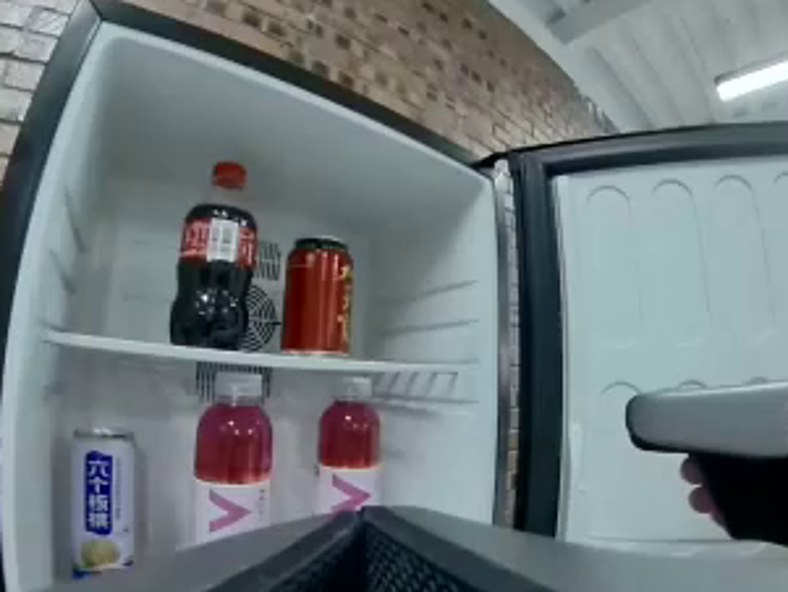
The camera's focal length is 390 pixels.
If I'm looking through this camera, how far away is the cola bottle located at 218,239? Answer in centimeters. That's 29.1 centimeters.
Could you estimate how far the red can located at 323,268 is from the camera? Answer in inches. It's 14.2 inches away.
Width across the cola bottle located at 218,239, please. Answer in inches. It's about 2.3 inches across.
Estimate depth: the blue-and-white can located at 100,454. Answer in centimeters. Around 24.9 centimeters.
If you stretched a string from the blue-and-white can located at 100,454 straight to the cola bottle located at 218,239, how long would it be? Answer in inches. Roughly 7.2 inches.
